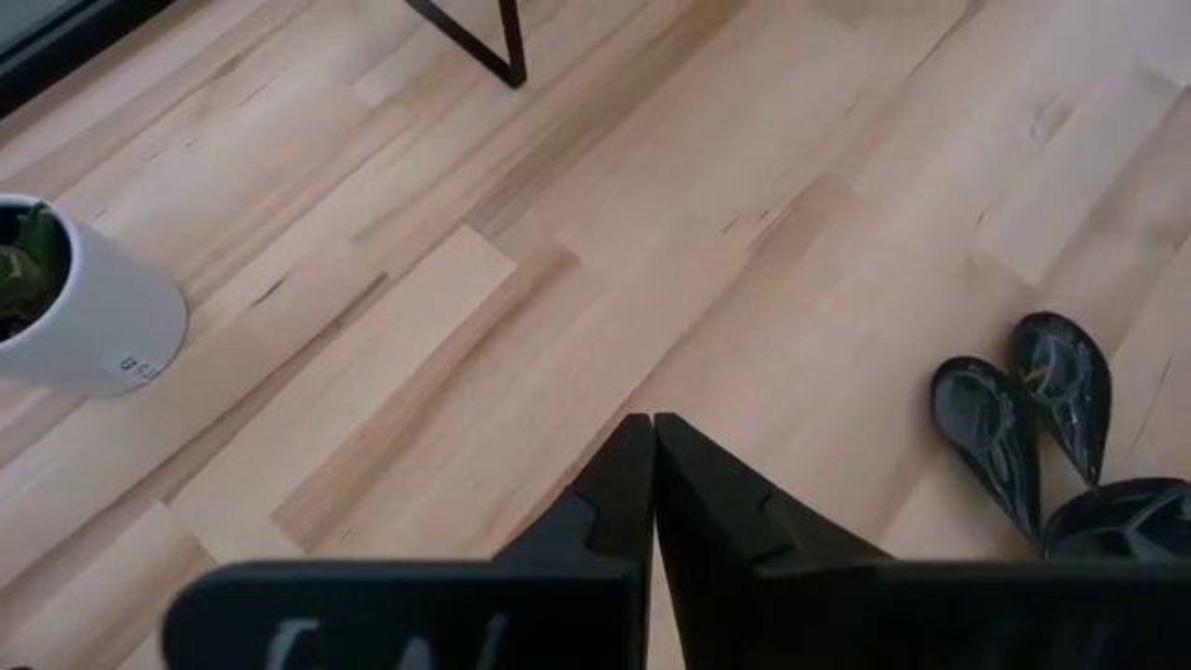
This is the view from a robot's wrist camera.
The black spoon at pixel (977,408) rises 2.4 centimetres from the table.
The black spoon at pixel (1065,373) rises 2.2 centimetres from the table.
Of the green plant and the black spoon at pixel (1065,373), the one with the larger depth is the black spoon.
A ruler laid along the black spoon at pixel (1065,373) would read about 7.3 centimetres.
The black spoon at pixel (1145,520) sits 27.5 centimetres from the camera.
